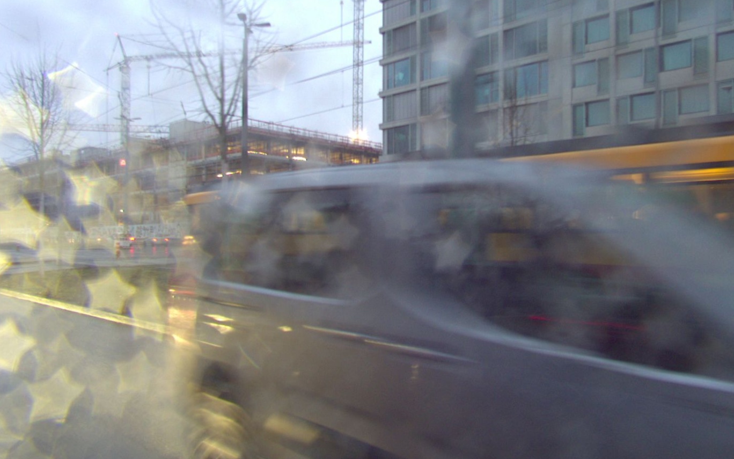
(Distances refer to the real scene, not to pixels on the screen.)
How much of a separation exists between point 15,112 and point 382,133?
3790cm

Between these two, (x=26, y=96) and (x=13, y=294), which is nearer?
(x=13, y=294)

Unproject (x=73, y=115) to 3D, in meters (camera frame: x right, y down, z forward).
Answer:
(-9.04, -3.43, 16.66)

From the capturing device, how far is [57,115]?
16288 millimetres

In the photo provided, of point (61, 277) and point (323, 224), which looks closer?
point (323, 224)

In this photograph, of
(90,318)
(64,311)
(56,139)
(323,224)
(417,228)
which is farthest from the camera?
(56,139)

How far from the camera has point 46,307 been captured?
35.8 feet

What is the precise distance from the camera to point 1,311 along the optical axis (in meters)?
10.5

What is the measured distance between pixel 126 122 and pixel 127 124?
0.63 ft

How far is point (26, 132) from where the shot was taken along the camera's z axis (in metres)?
16.5

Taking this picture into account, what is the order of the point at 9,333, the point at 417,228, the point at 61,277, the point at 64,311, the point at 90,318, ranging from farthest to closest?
the point at 61,277 → the point at 64,311 → the point at 90,318 → the point at 9,333 → the point at 417,228

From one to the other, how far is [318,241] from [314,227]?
0.07 m

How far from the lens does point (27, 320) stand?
30.9ft

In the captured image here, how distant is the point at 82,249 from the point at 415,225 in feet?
201

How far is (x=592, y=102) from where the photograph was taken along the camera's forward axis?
1432 inches

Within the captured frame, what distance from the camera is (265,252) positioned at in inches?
108

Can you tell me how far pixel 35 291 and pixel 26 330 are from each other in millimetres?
4937

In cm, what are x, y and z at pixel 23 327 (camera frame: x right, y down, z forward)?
(-542, 151, 862)

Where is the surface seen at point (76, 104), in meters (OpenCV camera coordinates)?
(-8.82, -3.70, 16.42)

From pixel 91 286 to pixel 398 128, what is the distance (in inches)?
1521

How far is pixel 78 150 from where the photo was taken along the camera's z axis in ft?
55.7

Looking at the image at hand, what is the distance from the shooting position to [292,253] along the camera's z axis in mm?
2630

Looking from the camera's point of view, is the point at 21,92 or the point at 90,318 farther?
the point at 21,92
